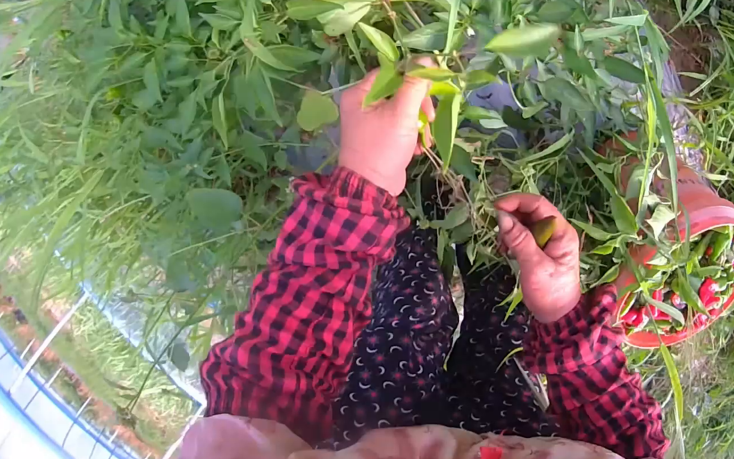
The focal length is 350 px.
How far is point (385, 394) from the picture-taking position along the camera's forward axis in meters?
0.39

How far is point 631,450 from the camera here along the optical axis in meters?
0.20

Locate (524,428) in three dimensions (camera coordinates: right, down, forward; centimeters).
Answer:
(20.3, 26.5, 37.2)

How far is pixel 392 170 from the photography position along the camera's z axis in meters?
0.24

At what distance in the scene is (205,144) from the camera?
403mm

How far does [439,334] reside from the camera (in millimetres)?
465

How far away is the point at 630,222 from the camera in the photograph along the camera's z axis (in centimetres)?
30.4

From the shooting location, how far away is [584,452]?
18.1cm

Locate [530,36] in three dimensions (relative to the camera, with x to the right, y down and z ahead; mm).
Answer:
(108, -125, 186)

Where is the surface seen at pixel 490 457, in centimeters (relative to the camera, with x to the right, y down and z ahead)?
(6.3, 12.1, 14.6)

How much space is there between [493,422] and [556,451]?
224 mm

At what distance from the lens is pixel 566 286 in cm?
26.1

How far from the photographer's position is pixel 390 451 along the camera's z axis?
0.19 meters
